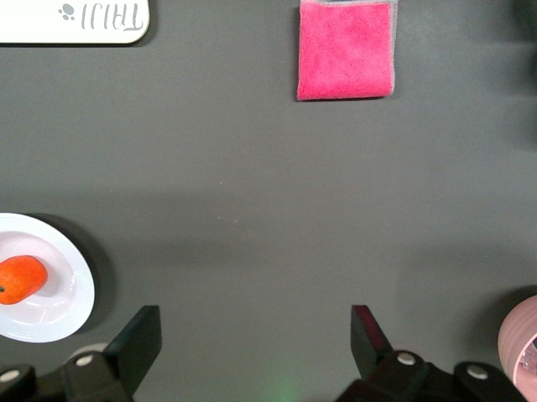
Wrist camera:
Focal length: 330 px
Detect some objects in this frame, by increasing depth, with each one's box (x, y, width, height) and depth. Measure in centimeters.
- pink cloth: [297, 0, 100, 100], 39.6 cm
- pink cup: [498, 296, 39, 106], 43.9 cm
- orange fruit: [0, 255, 48, 50], 46.6 cm
- white plate: [0, 214, 95, 129], 50.7 cm

